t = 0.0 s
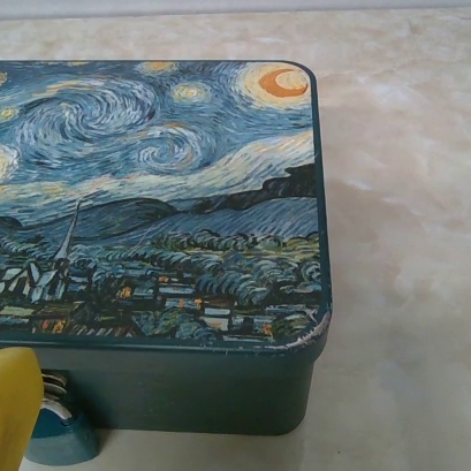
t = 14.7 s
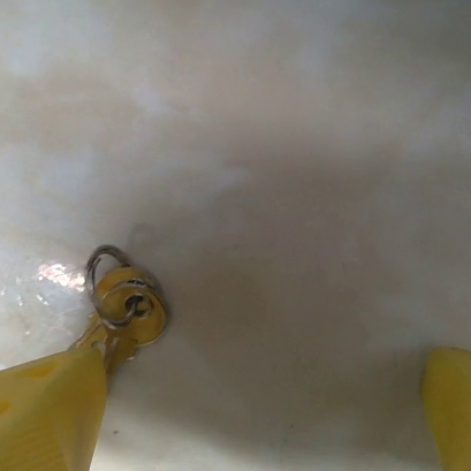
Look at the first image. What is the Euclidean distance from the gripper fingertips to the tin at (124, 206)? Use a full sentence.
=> The distance separating the tin at (124, 206) from the fingertips is 7.0 centimetres.
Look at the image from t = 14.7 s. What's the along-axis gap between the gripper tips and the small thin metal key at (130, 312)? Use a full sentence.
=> Only counting the approach direction, the small thin metal key at (130, 312) is forward of the fingertip plane by 0.7 centimetres.
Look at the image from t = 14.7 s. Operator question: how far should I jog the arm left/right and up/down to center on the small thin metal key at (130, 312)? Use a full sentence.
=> For a straight-on approach to the small thin metal key at (130, 312), shift the end effector 2.8 centimetres left and 1.0 centimetres up.
